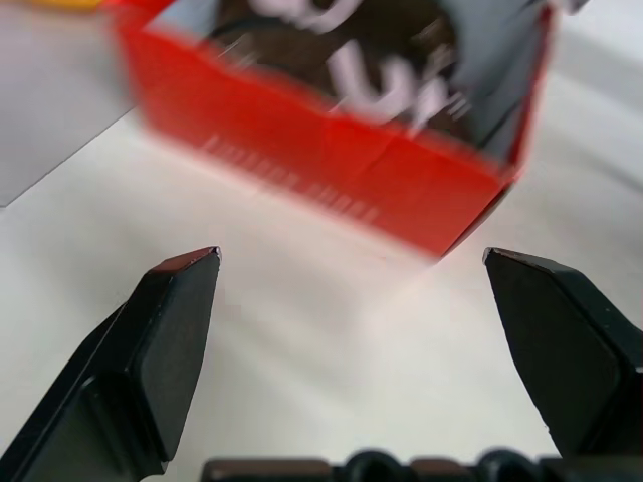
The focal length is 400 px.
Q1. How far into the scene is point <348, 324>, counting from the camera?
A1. Its depth is about 0.202 m.

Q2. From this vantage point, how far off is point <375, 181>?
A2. It's roughly 0.194 m from the lens.

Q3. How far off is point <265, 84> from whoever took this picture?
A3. Around 0.169 m.

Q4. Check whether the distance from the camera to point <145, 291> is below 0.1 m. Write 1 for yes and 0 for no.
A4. 1

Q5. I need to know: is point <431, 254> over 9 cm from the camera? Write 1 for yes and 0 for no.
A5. 1

